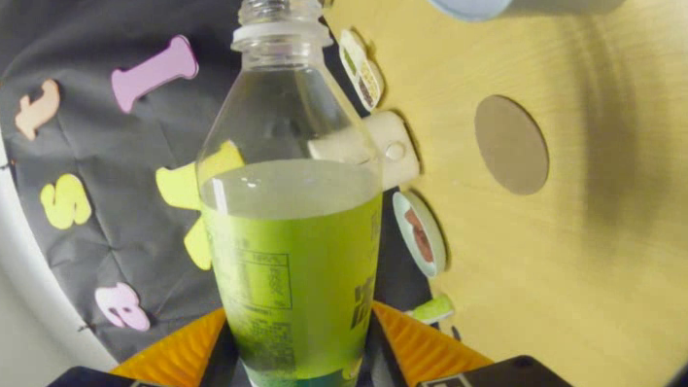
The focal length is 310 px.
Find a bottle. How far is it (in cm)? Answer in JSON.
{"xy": [290, 189], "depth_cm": 8.6}
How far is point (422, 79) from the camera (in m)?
0.423
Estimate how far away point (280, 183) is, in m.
0.086
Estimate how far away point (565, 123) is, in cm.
16.9
